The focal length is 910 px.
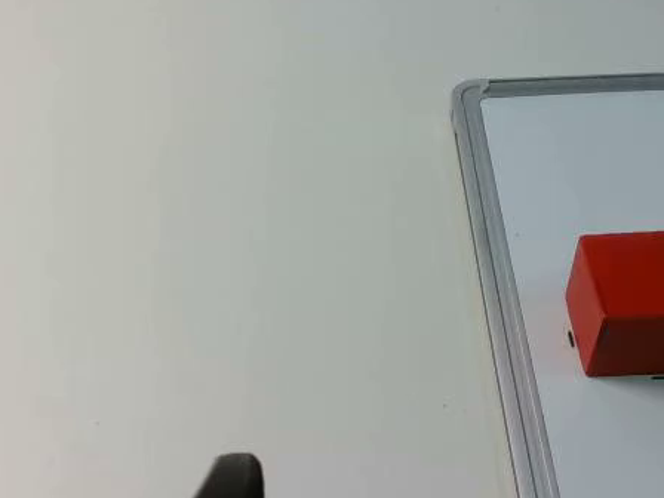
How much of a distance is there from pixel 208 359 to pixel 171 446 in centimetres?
5.2

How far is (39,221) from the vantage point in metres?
0.533

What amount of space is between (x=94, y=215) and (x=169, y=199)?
0.149 ft

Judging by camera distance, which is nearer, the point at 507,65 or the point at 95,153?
the point at 95,153

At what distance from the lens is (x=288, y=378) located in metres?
0.456

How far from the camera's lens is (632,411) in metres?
0.438

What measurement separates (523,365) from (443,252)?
85 mm

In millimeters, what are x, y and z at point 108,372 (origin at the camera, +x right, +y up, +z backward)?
(-114, -63, -460)

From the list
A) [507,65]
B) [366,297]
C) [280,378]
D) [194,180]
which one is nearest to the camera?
[280,378]

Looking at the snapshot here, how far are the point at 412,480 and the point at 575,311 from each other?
119mm

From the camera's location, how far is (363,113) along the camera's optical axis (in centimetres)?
59.6

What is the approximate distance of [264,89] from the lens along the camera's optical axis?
2.016ft

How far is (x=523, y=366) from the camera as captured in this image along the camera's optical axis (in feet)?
1.500

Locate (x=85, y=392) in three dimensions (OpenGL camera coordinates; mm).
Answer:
(-124, -72, -452)

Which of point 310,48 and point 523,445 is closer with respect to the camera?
point 523,445

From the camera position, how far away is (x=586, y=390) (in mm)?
446

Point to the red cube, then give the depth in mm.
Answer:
(641, 304), 411 mm

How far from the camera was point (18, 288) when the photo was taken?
1.636ft
